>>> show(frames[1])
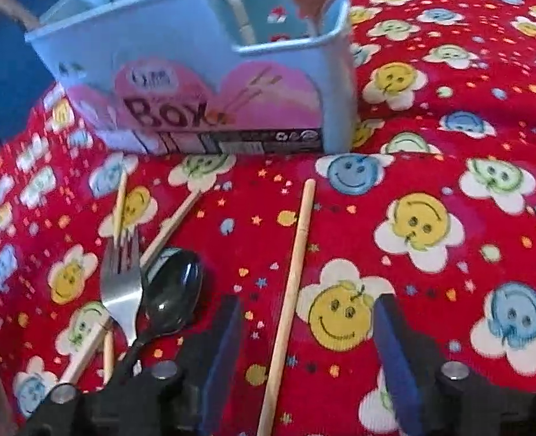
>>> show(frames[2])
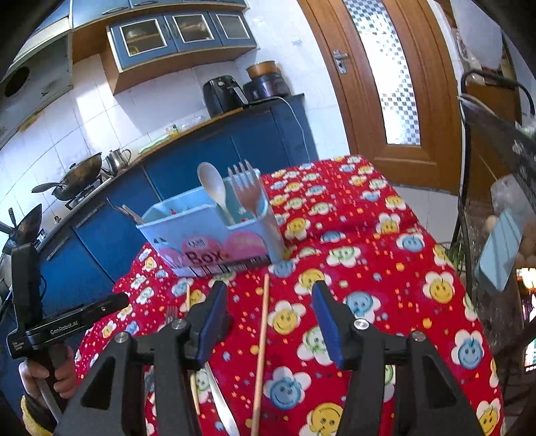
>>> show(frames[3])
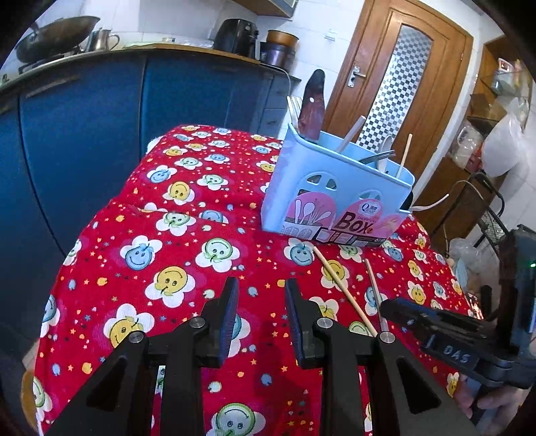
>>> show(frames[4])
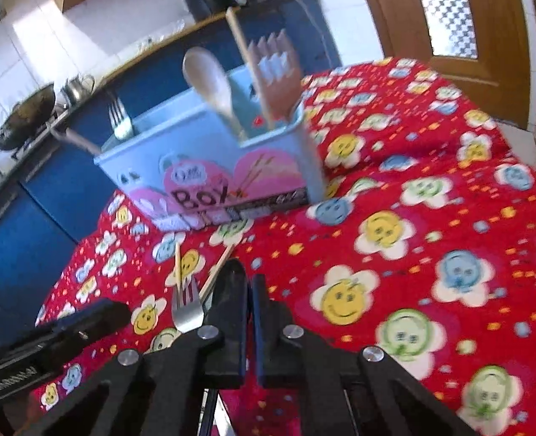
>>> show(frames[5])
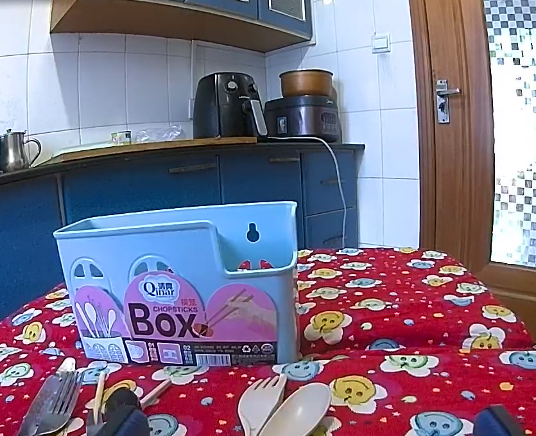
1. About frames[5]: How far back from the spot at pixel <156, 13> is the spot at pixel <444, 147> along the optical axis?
Around 7.4 in
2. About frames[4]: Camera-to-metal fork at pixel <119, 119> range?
Around 9.3 in
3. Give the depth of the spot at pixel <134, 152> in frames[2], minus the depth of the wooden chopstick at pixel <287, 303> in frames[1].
34.2 in
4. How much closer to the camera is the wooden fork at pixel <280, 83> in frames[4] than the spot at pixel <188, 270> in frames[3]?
1.6 in
